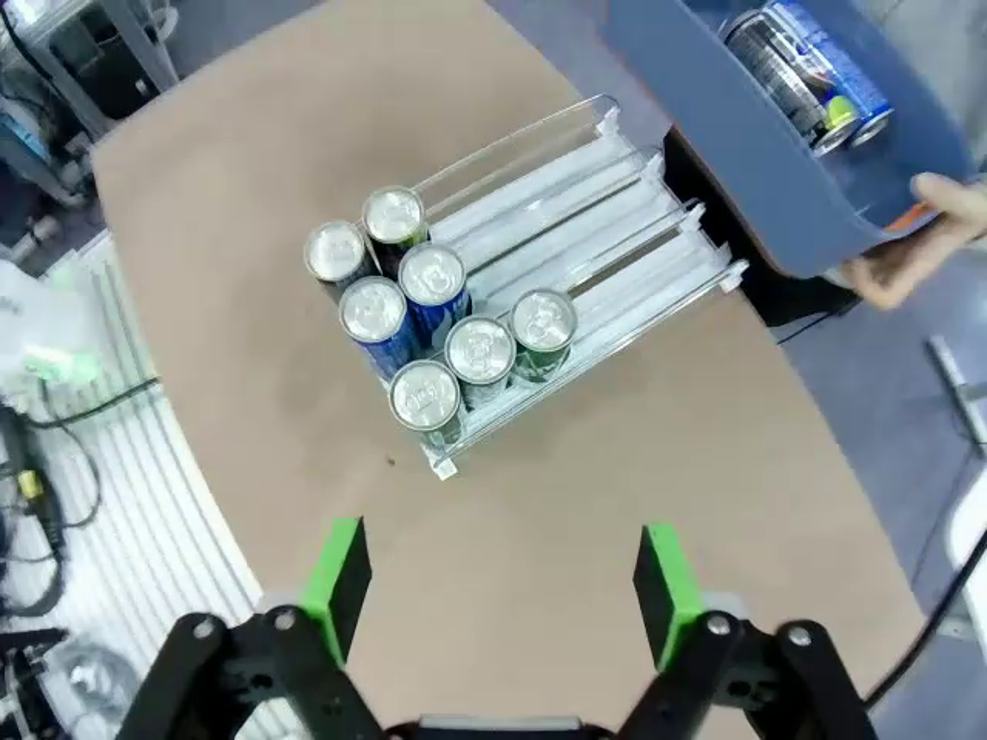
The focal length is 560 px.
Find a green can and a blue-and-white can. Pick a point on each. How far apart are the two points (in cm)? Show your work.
Green can: at (543, 316), depth ~ 41.2 cm
Blue-and-white can: at (434, 273), depth ~ 41.6 cm
Difference in the image plane ~ 8.9 cm
Depth difference = 41.6 - 41.2 = 0.4 cm
Total distance = sqrt(difference in the image plane**2 + depth difference**2) = sqrt(8.9**2 + 0.4**2) = 8.9 cm
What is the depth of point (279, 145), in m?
0.60
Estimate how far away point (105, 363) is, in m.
0.68
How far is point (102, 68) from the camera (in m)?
1.39
